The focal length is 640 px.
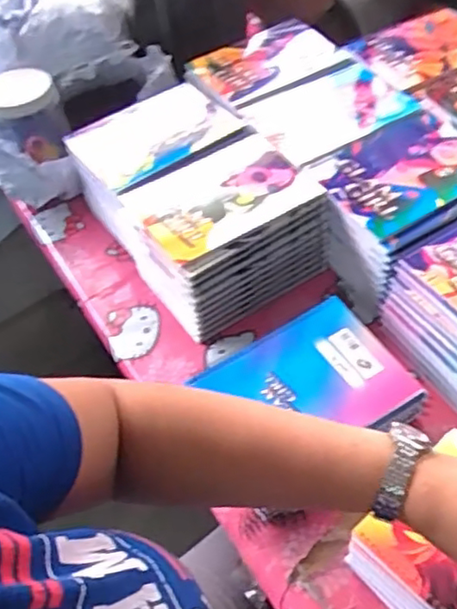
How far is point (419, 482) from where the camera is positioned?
0.406m

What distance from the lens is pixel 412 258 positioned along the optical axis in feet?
2.233

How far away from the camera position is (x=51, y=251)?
886 millimetres

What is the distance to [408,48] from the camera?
0.949 m

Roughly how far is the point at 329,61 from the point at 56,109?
16.26 inches

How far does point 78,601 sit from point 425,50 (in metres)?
0.903

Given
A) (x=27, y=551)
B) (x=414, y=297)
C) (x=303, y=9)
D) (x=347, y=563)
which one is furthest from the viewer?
(x=303, y=9)

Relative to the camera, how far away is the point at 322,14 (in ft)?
3.798

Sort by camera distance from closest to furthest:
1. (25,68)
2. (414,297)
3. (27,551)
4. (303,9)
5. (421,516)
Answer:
1. (27,551)
2. (421,516)
3. (414,297)
4. (25,68)
5. (303,9)

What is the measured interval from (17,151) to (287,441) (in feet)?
2.091

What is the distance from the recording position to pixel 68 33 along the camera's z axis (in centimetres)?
92.9

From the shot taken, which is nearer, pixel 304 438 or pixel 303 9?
pixel 304 438

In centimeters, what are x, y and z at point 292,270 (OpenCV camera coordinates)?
(7.9, -4.1, 78.8)

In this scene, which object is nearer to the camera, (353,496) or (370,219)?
(353,496)

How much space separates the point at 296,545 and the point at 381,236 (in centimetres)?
33.6

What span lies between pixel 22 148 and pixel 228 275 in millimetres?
390

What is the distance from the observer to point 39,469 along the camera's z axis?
347 millimetres

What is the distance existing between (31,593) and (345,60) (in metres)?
0.850

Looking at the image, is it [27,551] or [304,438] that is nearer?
[27,551]

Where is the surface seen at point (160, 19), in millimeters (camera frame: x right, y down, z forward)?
(-108, -459, 1039)

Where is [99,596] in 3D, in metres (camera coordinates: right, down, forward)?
(-0.059, 0.135, 0.298)

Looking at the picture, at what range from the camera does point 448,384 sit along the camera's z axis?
26.13 inches

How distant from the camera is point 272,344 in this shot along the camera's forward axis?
2.273ft
